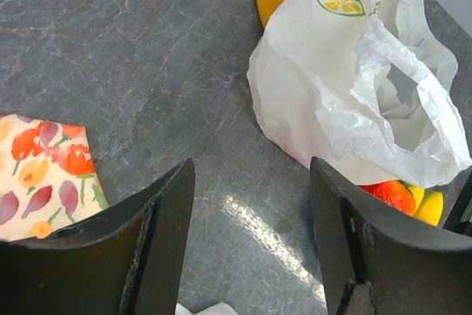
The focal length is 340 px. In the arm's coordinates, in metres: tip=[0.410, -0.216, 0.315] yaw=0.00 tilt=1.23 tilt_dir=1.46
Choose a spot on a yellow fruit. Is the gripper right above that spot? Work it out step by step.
Yellow fruit: pixel (430, 210)
Going straight down, the gripper lands at: (184, 217)
Offset right in the picture ≈ 0.319 m
Offset up in the picture ≈ 0.010 m
Picture right, in the arm's axes = (cos(yaw), sin(yaw)) = (cos(0.00), sin(0.00)) = (1.000, 0.000)
Picture up, in the arm's axes = (-sin(yaw), cos(yaw)) = (0.000, 1.000)
Move = offset right × picture right + offset up × picture up = 0.319 × (1.000, 0.000) + 0.010 × (0.000, 1.000) = (0.319, 0.010) m
Goal = tip + move = (0.410, -0.216) + (0.319, 0.010) = (0.729, -0.206) m
Length of the move = √(0.319² + 0.010²) = 0.319 m
Lined up (within 0.02 m)? 0.319 ≥ 0.02, so no
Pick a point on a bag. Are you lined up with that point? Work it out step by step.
Bag: pixel (350, 75)
Going straight down, the gripper lands at: (184, 217)
Offset right in the picture ≈ 0.115 m
Offset up in the picture ≈ 0.107 m
Picture right, in the arm's axes = (cos(yaw), sin(yaw)) = (cos(0.00), sin(0.00)) = (1.000, 0.000)
Picture up, in the arm's axes = (-sin(yaw), cos(yaw)) = (0.000, 1.000)
Move = offset right × picture right + offset up × picture up = 0.115 × (1.000, 0.000) + 0.107 × (0.000, 1.000) = (0.115, 0.107) m
Goal = tip + move = (0.410, -0.216) + (0.115, 0.107) = (0.525, -0.109) m
Length of the move = √(0.115² + 0.107²) = 0.157 m
Lined up (within 0.02 m)? 0.157 ≥ 0.02, so no
